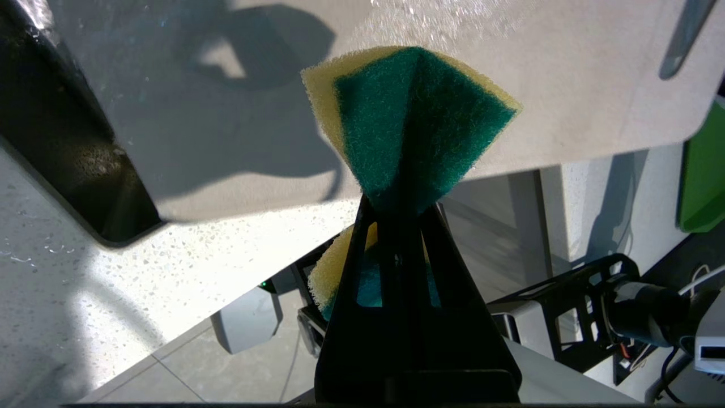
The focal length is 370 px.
is the camera less than 50 cm away from the surface at <652, 231>
No

is the camera less than 60 cm away from the surface at <498, 250>
No

is the camera less than 61 cm away from the surface at <102, 371>
Yes

is the camera less than 20 cm away from the surface at <277, 224>
No

is the camera less than 80 cm away from the surface at <531, 305>
Yes

is the camera less than 51 cm away from the surface at <511, 275>
No

